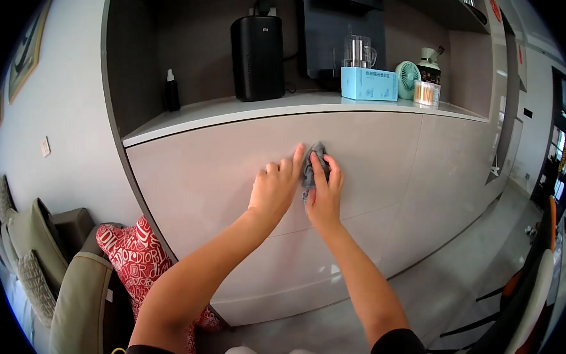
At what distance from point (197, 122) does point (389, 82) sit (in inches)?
17.98

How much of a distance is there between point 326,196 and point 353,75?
28.7cm

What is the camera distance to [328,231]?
37.4 centimetres

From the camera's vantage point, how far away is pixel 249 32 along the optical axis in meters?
0.35

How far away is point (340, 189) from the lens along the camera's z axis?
0.39m

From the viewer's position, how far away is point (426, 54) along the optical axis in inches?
19.57

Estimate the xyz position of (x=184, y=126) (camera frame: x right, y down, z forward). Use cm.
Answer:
(-16.1, -8.3, 28.6)

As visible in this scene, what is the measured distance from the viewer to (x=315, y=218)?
0.39 meters

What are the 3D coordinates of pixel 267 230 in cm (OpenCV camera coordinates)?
(-2.5, 8.4, 30.2)

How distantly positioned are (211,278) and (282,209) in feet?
0.52

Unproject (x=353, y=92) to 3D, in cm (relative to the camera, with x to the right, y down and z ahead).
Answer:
(16.4, -20.2, 41.7)

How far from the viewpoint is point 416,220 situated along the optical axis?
741 mm

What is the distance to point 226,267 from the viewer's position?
0.833 ft

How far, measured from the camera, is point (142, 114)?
0.45m

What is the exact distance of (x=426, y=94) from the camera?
47.3cm
